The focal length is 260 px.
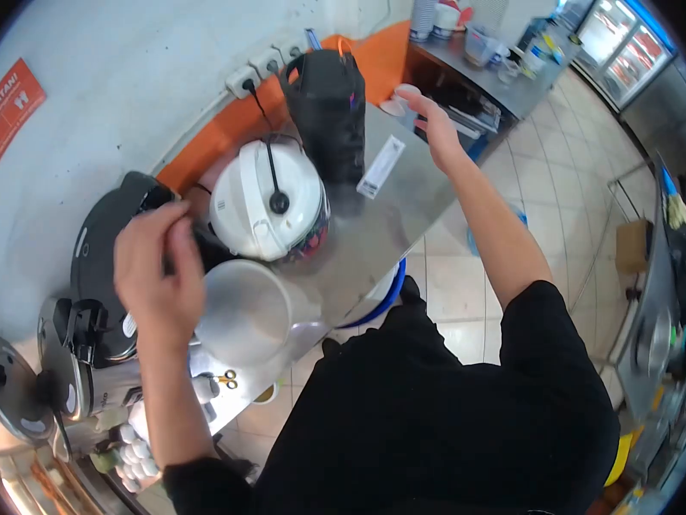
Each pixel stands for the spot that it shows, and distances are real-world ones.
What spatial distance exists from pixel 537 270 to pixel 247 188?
519 mm

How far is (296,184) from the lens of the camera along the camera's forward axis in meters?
0.503

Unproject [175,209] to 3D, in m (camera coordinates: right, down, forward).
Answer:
(-0.140, -0.042, 0.188)

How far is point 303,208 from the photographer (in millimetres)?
513

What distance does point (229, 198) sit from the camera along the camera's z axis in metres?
0.512

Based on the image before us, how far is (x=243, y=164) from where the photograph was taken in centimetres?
49.1

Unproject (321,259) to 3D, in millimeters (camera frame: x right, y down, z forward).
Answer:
(-75, 6, 923)

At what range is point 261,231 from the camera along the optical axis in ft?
1.570

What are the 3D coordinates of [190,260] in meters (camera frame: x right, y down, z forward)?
(-0.132, 0.001, 0.202)

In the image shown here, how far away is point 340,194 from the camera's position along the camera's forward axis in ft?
2.899

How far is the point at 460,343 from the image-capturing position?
1475 millimetres

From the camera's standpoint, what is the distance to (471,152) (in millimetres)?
1299

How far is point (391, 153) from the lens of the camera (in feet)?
2.455

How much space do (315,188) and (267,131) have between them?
1.480 ft

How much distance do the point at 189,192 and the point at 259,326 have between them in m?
0.546
